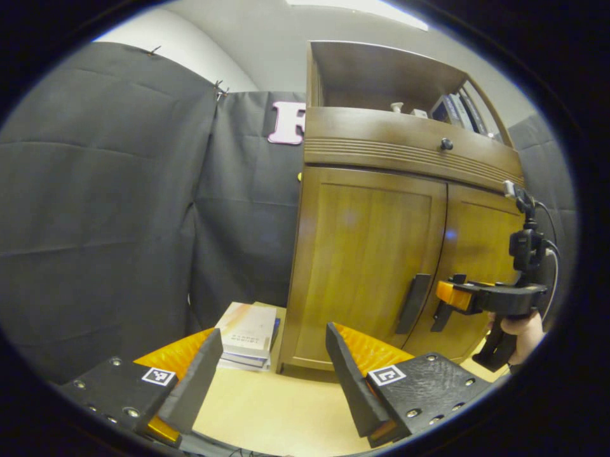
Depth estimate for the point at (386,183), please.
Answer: 0.265 metres.
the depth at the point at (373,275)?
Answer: 0.280 metres.
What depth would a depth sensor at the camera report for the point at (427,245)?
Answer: 0.263 metres.
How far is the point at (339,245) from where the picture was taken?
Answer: 0.284 metres.
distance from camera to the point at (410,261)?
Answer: 0.270 metres.
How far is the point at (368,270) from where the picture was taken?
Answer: 0.281 metres.
